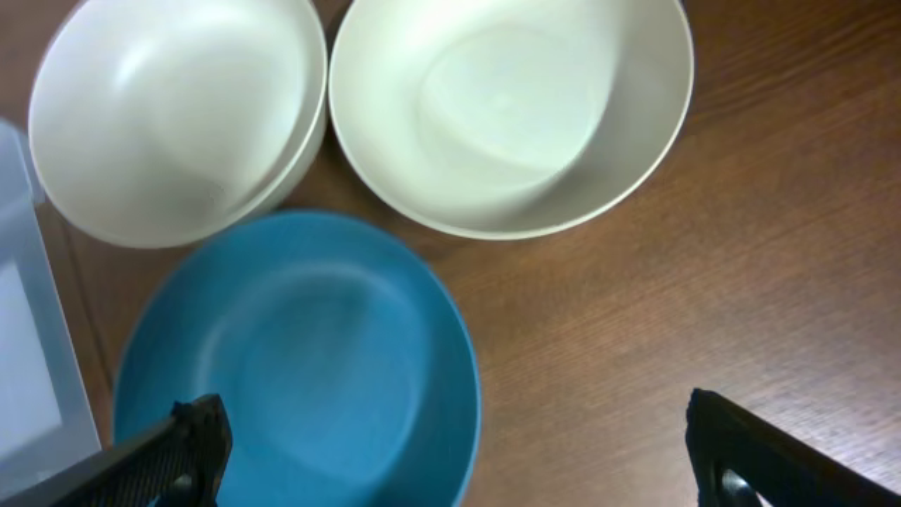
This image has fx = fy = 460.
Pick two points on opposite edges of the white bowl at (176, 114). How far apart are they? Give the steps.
Physical size ≈ 19.2 cm
Edges: (30, 123), (324, 123)
Apparent size = 324 − 30 = 294 px
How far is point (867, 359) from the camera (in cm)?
24.3
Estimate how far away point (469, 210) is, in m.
0.29
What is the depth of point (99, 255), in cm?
32.8
